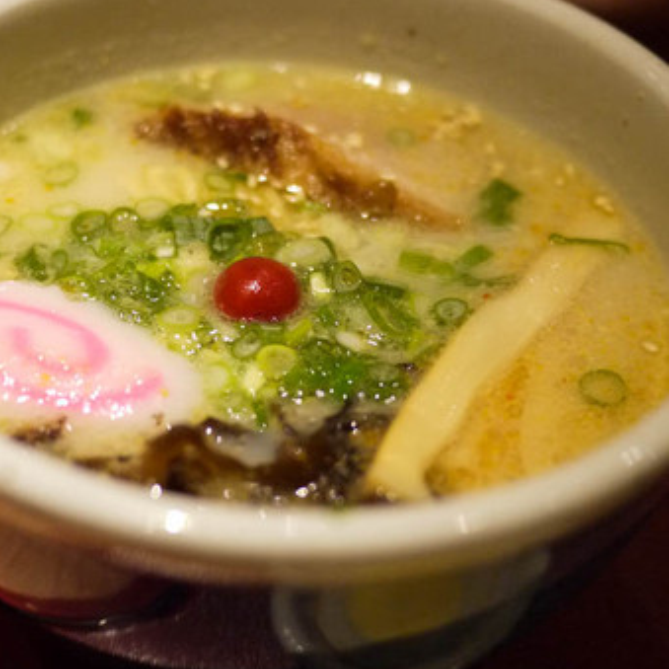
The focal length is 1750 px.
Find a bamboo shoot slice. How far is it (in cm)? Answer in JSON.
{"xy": [476, 368], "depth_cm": 31.2}
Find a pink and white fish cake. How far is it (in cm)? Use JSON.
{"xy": [50, 362], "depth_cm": 30.9}
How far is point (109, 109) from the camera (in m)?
0.379
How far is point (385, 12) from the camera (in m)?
0.366
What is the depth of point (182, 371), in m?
0.312
